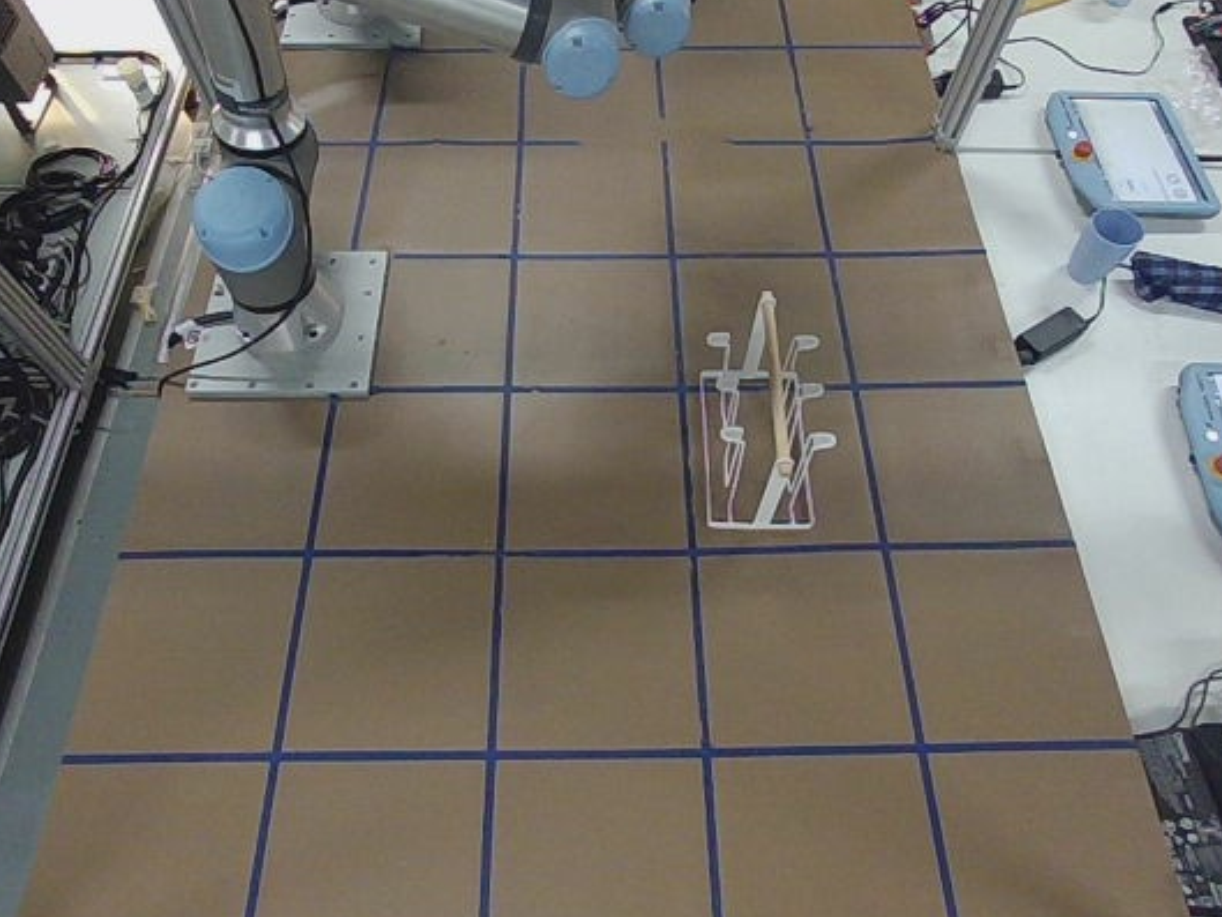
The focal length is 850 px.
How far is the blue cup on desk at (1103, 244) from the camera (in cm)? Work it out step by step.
Edges: (1072, 275), (1134, 213)
Physical span ≈ 13.0 cm
Span in pixels = √((1134 − 1072)² + (275 − 213)²) = 88 px
Depth = focal length × physical span ÷ span in pixels = 850 × 13.0 ÷ 88 = 125.6 cm
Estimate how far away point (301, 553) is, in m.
1.06
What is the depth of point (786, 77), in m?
1.50
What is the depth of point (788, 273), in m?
1.28
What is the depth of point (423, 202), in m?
1.35
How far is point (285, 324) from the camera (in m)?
1.14
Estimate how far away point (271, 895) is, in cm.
88.0
